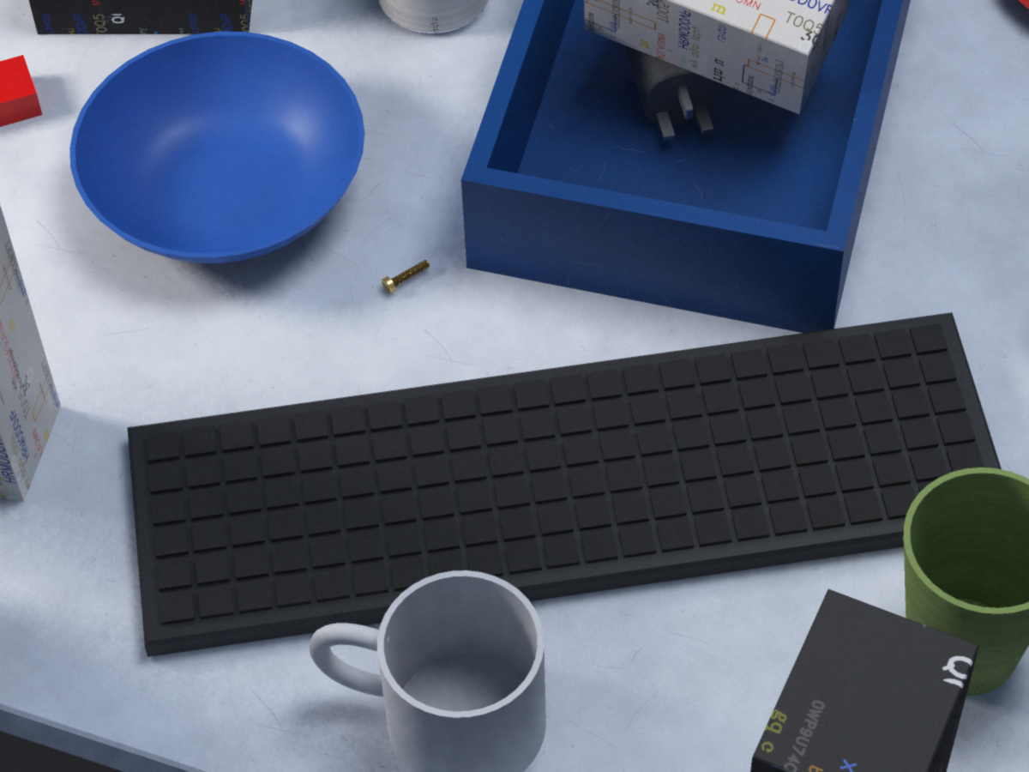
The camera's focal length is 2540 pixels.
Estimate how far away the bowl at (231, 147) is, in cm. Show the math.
True size ≈ 15.9 cm
Edges: (69, 147), (363, 147)
Size in the image = 363 - 69 = 294 px
Depth = focal length * true size / size in the image = 2540 * 15.9 / 294 = 137.4 cm
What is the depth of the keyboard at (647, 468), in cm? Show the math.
True size ≈ 43.3 cm
Edges: (136, 542), (985, 420)
Size in the image = sqrt((985 - 136)^2 + (542 - 420)^2) = 858 px
Depth = focal length * true size / size in the image = 2540 * 43.3 / 858 = 128.2 cm
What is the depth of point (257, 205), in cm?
139.6
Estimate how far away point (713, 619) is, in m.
1.246
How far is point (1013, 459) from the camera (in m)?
1.295
